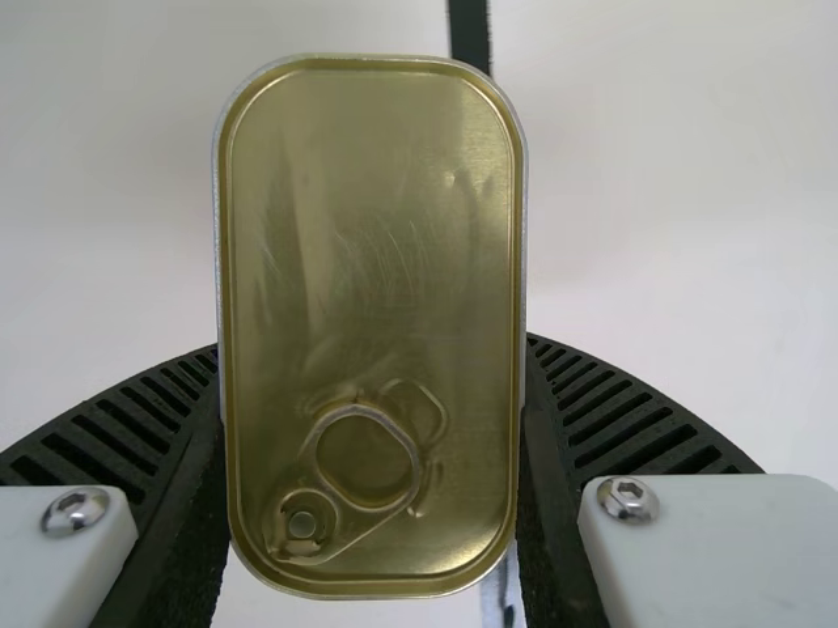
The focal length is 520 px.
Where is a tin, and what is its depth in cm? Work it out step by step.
Location: (373, 247)
Endpoints: (368, 57), (375, 598)
Apparent span = sqrt((375 - 368)**2 + (598 - 57)**2) = 541 px
Physical span ~ 9.4 cm
Depth = focal length * physical span / apparent span = 520 * 9.4 / 541 = 9.0 cm
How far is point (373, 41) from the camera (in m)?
0.23
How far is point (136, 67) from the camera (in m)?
0.22
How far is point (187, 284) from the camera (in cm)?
22.1
